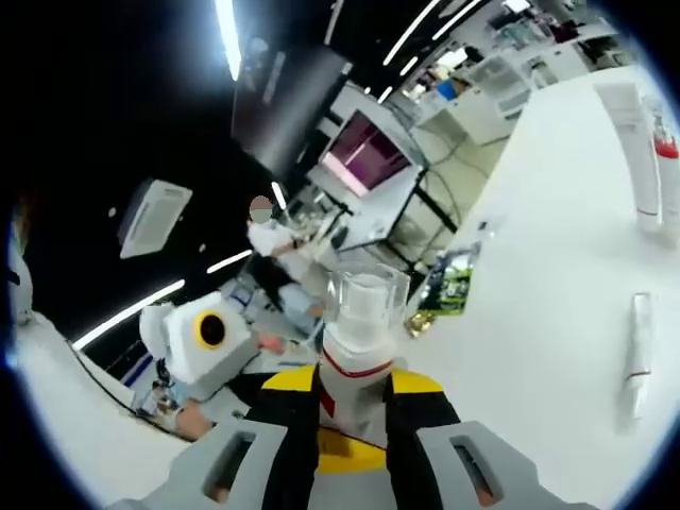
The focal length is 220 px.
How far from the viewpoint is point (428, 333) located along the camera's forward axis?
1.202 feet

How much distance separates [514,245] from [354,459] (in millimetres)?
379

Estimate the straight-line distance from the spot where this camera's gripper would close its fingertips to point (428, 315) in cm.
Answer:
29.6

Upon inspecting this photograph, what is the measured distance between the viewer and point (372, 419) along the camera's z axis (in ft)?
0.318

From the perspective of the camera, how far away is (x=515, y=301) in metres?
0.255

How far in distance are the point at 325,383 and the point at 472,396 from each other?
23.2cm

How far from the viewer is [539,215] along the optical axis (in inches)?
11.36

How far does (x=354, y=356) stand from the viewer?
0.086 metres

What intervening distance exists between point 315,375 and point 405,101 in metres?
5.114

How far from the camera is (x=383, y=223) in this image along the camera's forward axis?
55.1cm

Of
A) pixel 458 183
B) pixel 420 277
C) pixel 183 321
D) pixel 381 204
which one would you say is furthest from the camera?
pixel 458 183

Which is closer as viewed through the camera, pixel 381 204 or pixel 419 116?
pixel 381 204

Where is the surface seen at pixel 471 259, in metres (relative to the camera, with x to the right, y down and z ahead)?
(0.223, -0.012, 0.388)

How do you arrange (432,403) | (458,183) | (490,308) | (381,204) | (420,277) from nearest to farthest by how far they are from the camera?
(432,403) → (490,308) → (381,204) → (420,277) → (458,183)

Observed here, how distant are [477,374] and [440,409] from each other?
0.232 meters

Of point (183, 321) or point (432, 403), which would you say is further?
point (183, 321)

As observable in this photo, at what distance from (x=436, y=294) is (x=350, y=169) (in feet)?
1.771

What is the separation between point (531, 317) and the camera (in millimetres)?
217

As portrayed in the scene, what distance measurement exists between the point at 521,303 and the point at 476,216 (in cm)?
27.3

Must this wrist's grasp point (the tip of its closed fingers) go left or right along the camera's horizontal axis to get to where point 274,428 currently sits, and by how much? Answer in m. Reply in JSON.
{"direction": "left", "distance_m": 0.036}

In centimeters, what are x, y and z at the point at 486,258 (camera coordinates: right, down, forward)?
(23.8, -1.3, 35.7)

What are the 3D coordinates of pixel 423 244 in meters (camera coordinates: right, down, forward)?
(0.661, -0.202, 2.073)

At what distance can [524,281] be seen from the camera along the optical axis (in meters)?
0.259

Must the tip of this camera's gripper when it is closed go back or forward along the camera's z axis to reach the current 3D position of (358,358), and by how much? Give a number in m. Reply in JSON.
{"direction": "back", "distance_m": 0.042}

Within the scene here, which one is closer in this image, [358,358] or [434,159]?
[358,358]

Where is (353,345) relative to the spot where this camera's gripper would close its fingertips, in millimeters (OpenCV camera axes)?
(-12, -23, -41)

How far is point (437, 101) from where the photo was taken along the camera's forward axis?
2.198 m
